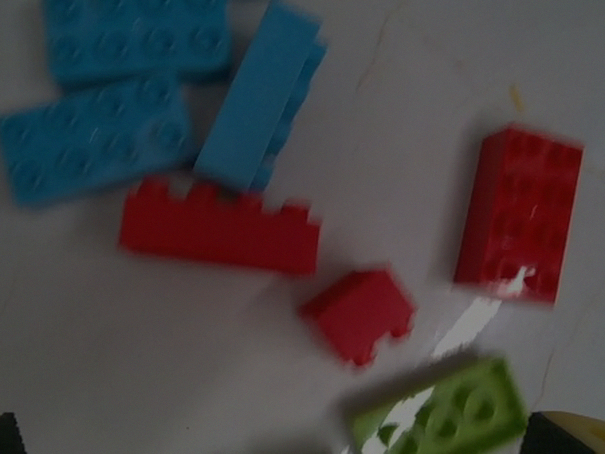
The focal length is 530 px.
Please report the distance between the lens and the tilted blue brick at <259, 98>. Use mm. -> The tilted blue brick at <259, 98> sits about 174 mm away.
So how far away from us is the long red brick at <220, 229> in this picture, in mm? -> About 166 mm from the camera.
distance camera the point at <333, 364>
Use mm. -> Its depth is about 200 mm.
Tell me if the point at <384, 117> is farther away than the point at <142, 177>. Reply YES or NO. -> YES
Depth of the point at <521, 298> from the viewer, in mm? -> Somewhere near 200 mm.
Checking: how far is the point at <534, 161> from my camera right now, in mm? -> Close to 205 mm.
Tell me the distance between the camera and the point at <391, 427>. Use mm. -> 192 mm.
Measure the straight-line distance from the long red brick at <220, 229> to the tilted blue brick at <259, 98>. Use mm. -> Roughly 45 mm.
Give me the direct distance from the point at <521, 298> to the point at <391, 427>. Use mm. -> The distance is about 67 mm.
